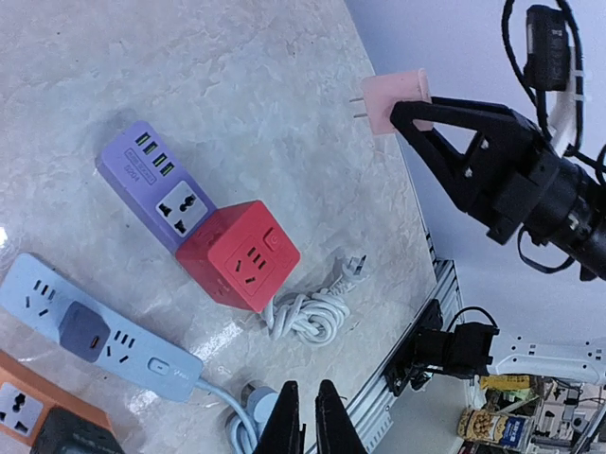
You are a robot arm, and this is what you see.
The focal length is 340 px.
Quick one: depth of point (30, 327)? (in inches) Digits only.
6.6

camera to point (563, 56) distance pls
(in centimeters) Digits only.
13.3

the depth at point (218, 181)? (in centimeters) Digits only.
31.1

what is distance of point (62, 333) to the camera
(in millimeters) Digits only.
162

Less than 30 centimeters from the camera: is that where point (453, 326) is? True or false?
False.

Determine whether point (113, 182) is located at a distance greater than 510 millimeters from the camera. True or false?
False.

